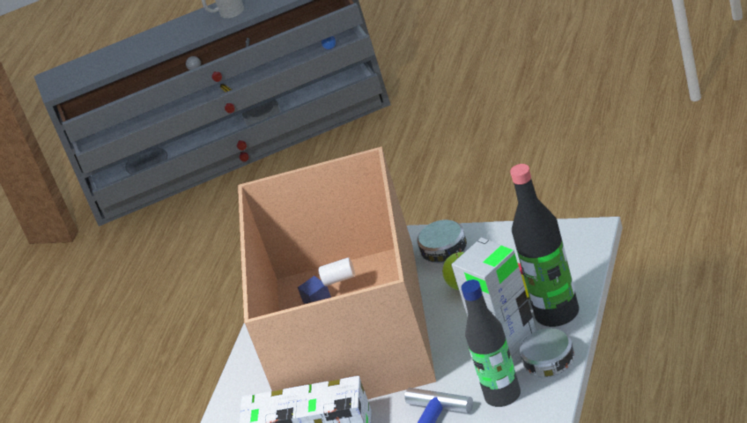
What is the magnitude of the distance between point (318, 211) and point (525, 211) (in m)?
0.471

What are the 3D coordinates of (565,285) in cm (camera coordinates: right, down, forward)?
(31.2, 12.0, 293.7)

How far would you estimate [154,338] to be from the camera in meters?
4.563

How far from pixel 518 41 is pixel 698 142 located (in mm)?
787

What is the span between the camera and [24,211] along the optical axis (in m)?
4.958

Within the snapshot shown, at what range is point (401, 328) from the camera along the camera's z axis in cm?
287.3

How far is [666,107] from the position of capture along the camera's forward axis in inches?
188.00

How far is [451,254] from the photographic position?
3174 mm

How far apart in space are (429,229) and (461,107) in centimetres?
184.8

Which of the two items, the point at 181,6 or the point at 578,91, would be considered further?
the point at 181,6

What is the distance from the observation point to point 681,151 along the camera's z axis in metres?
4.612

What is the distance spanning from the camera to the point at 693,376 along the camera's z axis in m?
3.965

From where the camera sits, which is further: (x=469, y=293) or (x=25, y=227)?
(x=25, y=227)

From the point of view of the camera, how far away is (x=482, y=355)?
110.14 inches

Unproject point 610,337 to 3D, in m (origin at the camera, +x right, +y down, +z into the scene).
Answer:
(0.545, 0.288, 4.133)

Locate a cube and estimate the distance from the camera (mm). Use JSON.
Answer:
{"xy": [314, 291], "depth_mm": 3149}

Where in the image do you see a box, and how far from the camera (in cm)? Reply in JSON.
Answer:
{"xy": [499, 289], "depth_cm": 284.5}

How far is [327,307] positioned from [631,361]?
4.569 feet

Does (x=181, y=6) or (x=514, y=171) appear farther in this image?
(x=181, y=6)
